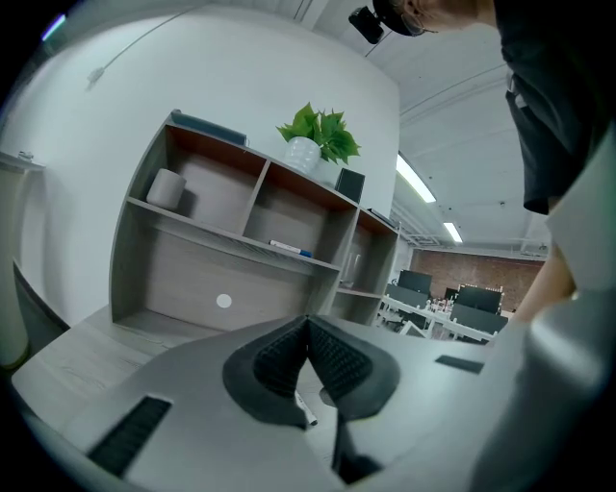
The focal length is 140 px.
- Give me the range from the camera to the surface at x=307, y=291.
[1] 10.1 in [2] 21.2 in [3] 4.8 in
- 2
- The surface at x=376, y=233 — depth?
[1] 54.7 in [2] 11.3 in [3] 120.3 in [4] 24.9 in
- 4
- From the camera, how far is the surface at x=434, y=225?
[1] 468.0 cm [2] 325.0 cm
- 2
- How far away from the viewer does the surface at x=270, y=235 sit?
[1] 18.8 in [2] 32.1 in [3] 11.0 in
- 1
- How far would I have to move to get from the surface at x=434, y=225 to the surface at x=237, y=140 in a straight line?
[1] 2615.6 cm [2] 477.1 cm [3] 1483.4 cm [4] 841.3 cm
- 2
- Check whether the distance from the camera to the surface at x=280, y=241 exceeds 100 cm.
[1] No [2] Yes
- 1
